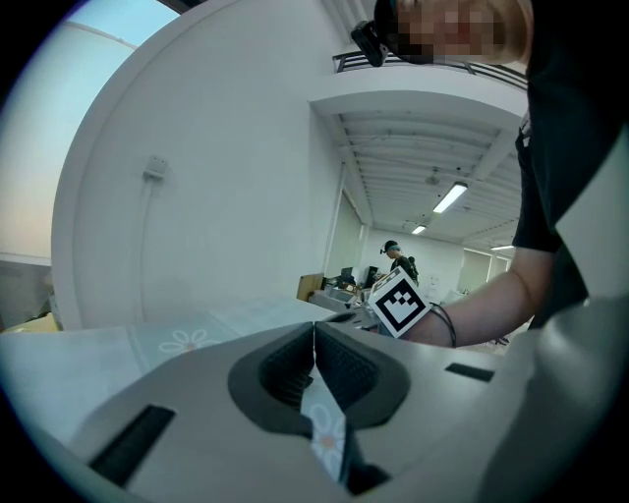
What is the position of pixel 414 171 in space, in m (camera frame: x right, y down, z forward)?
(1.584, -1.266, 1.938)

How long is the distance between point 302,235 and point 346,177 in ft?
5.153

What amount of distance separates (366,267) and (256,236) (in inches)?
164.11

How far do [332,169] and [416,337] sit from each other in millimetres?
1971

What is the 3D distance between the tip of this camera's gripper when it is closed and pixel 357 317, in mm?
136

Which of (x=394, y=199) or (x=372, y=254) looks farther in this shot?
(x=372, y=254)

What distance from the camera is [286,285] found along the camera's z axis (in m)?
1.349

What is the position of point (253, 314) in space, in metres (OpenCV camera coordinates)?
(-0.239, 0.250, 0.527)

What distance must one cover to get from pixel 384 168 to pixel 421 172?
0.593 meters

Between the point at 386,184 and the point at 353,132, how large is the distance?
136.7 cm

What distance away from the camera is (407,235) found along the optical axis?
434.4cm

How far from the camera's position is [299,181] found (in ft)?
3.940

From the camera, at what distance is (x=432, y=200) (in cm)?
252.9

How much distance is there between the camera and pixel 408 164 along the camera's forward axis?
184.4 centimetres

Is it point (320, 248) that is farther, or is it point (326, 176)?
point (320, 248)

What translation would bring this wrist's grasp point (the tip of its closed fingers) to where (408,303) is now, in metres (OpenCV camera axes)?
(0.110, 0.013, 0.054)

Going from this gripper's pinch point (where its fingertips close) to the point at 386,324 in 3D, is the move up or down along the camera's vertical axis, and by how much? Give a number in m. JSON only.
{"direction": "down", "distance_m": 0.040}

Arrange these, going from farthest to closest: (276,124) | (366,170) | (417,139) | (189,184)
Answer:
(366,170) → (417,139) → (276,124) → (189,184)

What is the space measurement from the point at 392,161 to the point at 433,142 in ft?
2.272

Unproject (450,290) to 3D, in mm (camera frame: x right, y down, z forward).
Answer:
(4337, 1265, 3677)

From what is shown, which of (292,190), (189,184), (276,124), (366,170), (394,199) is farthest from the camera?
(394,199)

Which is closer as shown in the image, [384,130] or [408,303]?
[408,303]

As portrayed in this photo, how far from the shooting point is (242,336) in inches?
15.08

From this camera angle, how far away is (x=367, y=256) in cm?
455.0

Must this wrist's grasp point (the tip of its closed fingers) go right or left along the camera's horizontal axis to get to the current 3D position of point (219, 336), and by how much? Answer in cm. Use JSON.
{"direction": "left", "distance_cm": 28.0}

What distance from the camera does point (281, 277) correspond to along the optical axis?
125.4cm

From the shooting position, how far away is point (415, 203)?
289.5 cm
